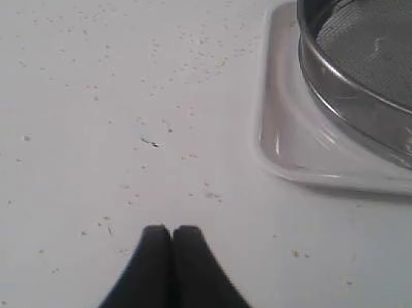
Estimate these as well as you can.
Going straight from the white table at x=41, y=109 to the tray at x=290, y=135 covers 17 cm.
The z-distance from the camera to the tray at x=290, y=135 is 33 cm.
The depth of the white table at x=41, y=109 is 36 cm.
